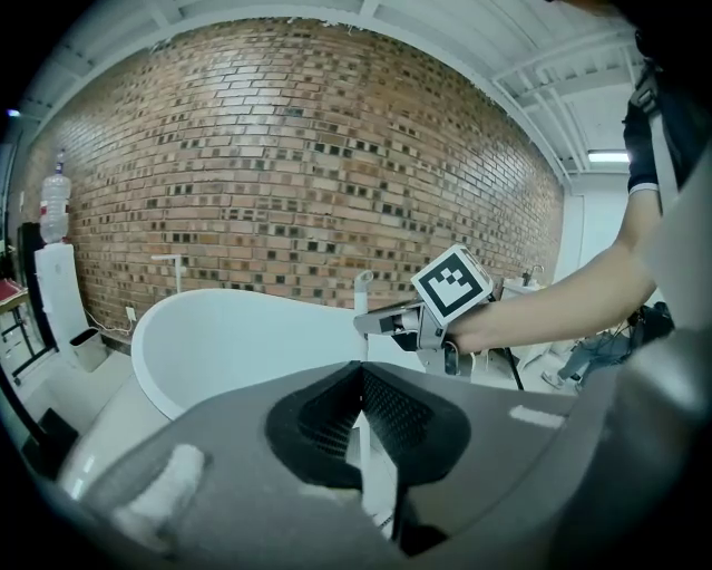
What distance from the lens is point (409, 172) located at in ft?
2.585

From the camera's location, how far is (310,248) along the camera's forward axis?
30.93 inches

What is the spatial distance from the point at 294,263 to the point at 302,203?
0.288m

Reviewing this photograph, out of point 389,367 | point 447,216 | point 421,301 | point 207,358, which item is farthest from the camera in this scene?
point 447,216

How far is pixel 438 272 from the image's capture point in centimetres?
17.1

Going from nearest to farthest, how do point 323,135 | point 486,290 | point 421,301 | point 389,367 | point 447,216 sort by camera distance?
1. point 389,367
2. point 486,290
3. point 421,301
4. point 323,135
5. point 447,216

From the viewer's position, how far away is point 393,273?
94.2 centimetres

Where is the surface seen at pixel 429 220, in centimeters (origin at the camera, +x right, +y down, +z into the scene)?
(43.1, -37.9, 90.1)

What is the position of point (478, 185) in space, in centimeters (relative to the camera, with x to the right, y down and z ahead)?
(86.3, -69.6, 91.9)

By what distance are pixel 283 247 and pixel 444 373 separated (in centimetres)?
78.2

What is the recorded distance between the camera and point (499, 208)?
40.35 inches

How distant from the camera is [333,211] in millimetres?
761

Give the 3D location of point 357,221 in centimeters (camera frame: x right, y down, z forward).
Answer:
(0.5, -31.7, 80.4)

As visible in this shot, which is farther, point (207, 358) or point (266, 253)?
point (266, 253)

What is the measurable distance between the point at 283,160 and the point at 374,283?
776mm

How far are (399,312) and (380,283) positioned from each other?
28.74 inches

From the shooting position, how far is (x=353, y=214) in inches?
31.05

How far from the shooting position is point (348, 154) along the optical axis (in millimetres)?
690

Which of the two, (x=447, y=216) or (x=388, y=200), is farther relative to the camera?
(x=447, y=216)

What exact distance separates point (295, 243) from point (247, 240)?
23.0 centimetres

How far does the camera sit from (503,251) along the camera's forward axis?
116.2 cm

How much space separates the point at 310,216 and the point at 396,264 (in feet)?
1.711

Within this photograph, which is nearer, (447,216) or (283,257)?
(283,257)
